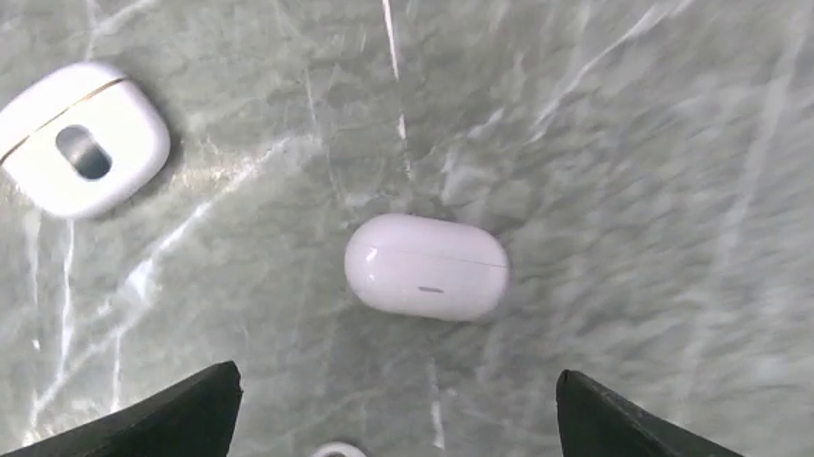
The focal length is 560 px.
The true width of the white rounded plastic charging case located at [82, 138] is 5 centimetres.
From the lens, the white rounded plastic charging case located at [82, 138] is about 19 centimetres away.
